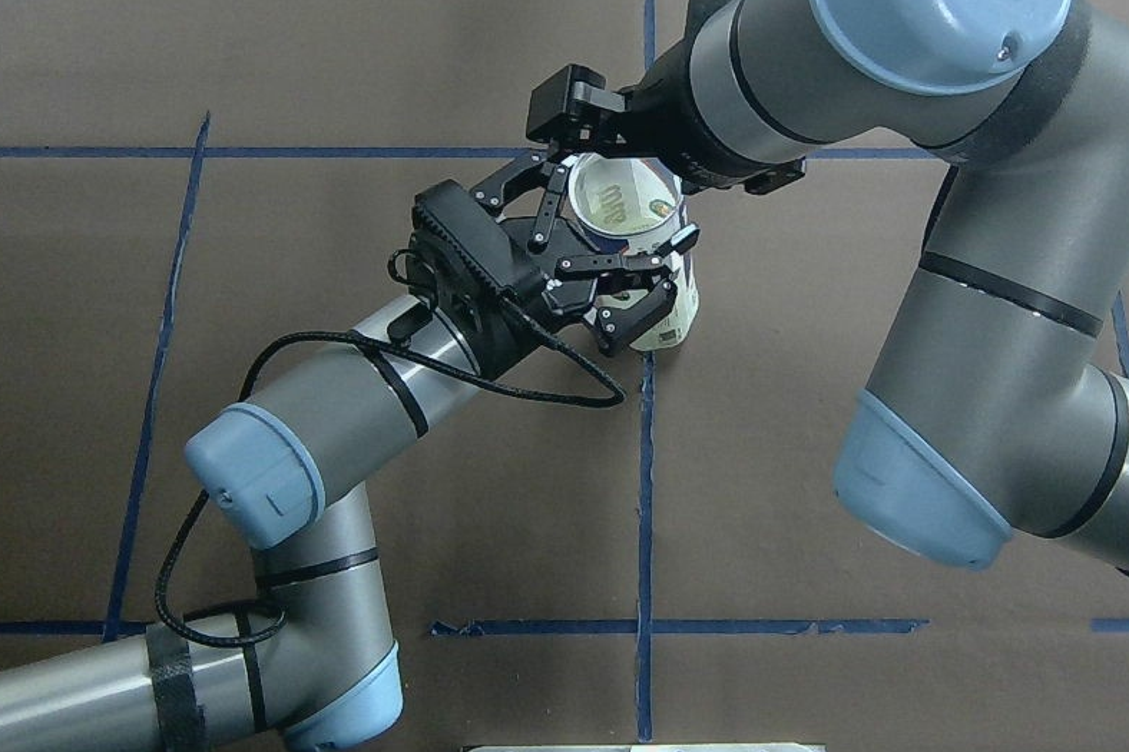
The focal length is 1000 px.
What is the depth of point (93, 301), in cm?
84.4
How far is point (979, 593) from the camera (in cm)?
76.7
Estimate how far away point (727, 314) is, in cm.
84.4
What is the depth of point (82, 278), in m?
0.853
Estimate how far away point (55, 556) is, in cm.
76.6
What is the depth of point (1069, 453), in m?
0.381
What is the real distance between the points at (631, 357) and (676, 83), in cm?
40.8
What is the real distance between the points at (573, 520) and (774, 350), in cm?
21.3
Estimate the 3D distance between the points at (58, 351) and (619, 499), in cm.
47.9
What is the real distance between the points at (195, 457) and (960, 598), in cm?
54.9
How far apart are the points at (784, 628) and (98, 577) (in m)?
0.523
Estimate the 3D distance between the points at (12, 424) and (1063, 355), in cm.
80.1
